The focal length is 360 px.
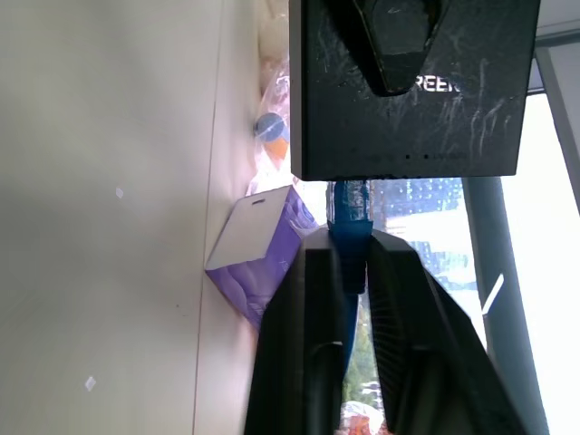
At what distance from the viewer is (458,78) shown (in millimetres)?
73

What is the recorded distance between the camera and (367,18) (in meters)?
0.07

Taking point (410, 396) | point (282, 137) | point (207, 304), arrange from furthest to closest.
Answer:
1. point (282, 137)
2. point (207, 304)
3. point (410, 396)

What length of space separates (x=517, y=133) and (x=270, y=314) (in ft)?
0.22

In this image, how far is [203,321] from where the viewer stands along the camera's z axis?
28.1cm

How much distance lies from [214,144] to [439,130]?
0.27m

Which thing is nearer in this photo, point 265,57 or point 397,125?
point 397,125

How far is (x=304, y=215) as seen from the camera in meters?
0.33

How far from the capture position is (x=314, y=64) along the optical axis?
0.229 ft

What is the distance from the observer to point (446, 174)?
79 mm

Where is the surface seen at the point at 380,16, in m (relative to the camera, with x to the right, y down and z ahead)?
(0.018, -0.037, 0.066)

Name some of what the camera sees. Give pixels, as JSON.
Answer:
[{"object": "cable", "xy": [351, 218]}]

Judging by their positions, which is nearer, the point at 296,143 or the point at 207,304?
the point at 296,143

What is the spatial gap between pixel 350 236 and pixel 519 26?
0.06m

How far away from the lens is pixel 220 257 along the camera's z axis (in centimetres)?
29.6

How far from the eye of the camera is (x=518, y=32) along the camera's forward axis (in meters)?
0.07

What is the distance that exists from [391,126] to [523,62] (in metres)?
0.03

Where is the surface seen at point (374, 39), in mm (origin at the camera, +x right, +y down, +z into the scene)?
(17, -33, 67)
